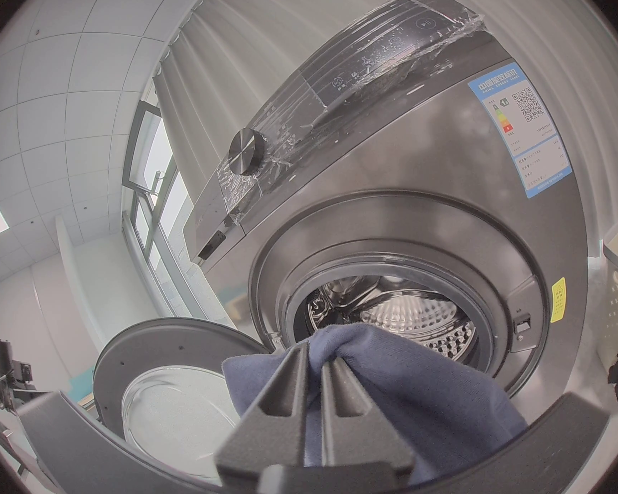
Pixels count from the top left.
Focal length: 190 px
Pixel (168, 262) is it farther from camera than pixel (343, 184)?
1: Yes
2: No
1
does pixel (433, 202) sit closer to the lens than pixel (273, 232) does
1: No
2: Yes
2
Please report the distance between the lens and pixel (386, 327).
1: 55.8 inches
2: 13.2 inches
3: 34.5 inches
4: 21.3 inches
4
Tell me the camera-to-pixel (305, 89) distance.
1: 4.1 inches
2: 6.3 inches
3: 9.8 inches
2
